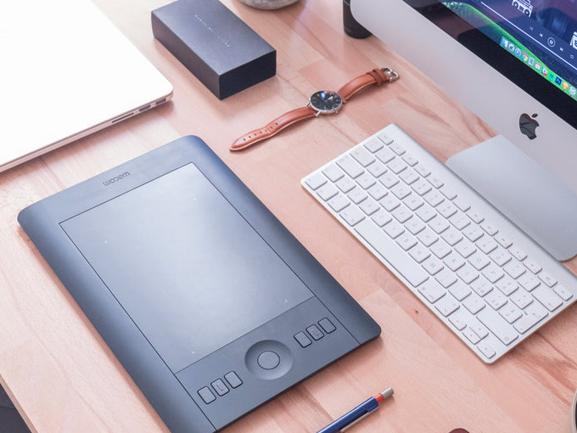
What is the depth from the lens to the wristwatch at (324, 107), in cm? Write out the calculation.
Edge pixels: (235, 140), (399, 74)
Actual size across the view ≈ 22.8 cm
Size in the image = sqrt((399 - 235)^2 + (140 - 74)^2) = 177 px
Focal length ≈ 810 px
Distance = focal length * actual size / size in the image = 810 * 22.8 / 177 = 104.3 cm
